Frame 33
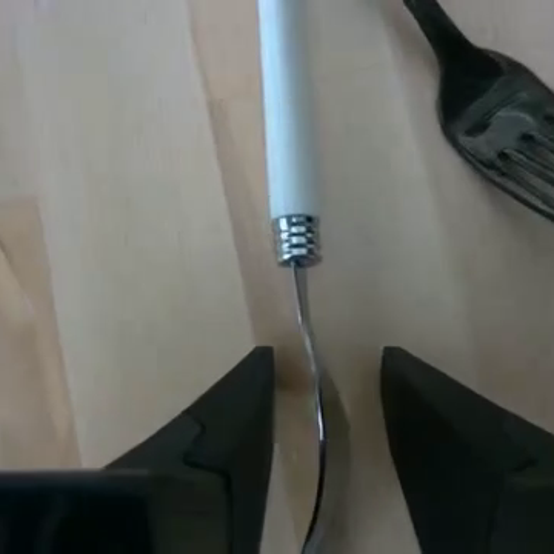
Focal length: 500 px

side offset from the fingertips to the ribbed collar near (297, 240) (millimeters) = left 7
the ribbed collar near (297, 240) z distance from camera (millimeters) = 106
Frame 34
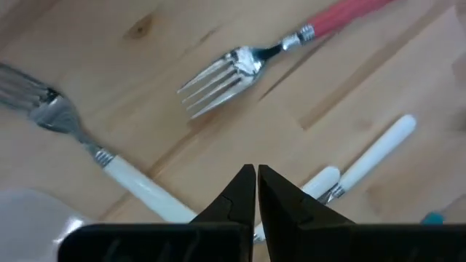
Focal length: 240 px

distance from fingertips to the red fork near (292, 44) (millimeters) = 98
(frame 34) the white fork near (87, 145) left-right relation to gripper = left
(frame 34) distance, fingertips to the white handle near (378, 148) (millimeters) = 141
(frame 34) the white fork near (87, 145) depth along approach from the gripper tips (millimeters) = 41
